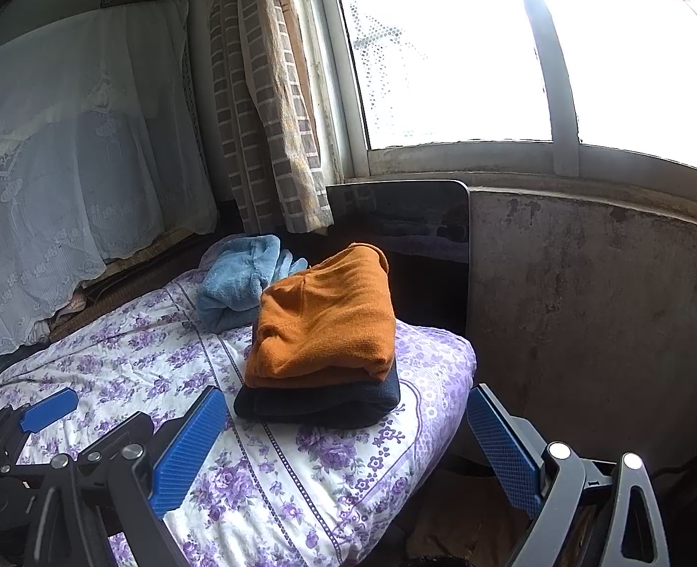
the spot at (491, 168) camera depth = 577 mm
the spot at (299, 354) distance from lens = 266 mm
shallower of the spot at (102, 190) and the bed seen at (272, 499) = the bed seen at (272, 499)
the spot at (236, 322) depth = 499 mm
